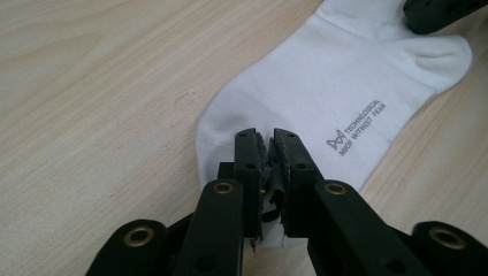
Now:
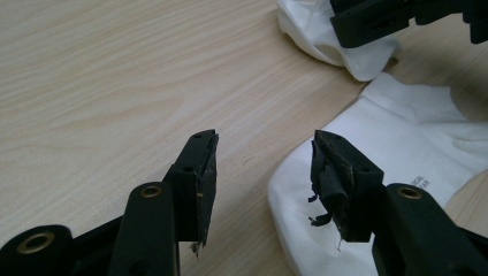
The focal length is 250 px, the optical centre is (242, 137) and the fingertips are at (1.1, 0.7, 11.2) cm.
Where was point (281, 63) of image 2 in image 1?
out of view
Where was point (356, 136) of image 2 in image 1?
[306, 60]
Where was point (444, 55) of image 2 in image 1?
out of view
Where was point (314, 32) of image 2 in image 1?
out of view
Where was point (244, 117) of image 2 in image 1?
[177, 50]
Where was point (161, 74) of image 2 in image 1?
[76, 6]
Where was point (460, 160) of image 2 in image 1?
[421, 79]
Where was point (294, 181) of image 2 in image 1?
[230, 114]
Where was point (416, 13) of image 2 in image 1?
out of view
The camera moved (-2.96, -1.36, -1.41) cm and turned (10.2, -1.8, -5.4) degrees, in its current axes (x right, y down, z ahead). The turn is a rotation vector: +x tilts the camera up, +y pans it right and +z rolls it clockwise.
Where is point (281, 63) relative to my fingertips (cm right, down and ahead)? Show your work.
In image 1: out of view, so can't triangulate
Estimated depth ~ 19.1 cm
Right of the camera = (x - centre x) * depth / focal length = (281 - 242) * 19.1 / 250 = 3.0 cm
Down from the camera = (y - centre y) * depth / focal length = (63 - 137) * 19.1 / 250 = -5.7 cm
From the fingertips = (right, down, depth) - fingertips = (3.0, -5.7, 19.1) - (1.1, 0.7, 11.2) = (1.9, -6.4, 7.9) cm
Between the fingers? no
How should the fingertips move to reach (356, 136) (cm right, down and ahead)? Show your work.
In image 1: (306, 60)
Lens distortion: small
Corrected for the turn = (306, 60) rotated by (-10.2, 1.8, 5.4) degrees = (317, 113)
Disparity in x = 317 - 356 = -39 px
Pixels from centre = 317 - 242 = 75 px
Depth = (focal length * move right - pixels from centre * move ahead) / disparity = (250 * (-2.96) - 75 * (-1.41)) / (-39) = (-740 - (-105.75)) / (-39) = -634.25 / (-39) = 16.3 cm
Right of the camera = (x - centre x) * depth / focal length = (356 - 242) * 16.3 / 250 = 7.4 cm
Down from the camera = (y - centre y) * depth / focal length = (136 - 137) * 16.3 / 250 = -0.1 cm
From the fingertips = (right, down, depth) - fingertips = (7.4, -0.1, 16.3) - (1.1, 0.7, 11.2) = (6.3, -0.8, 5.1) cm
Between the fingers? no
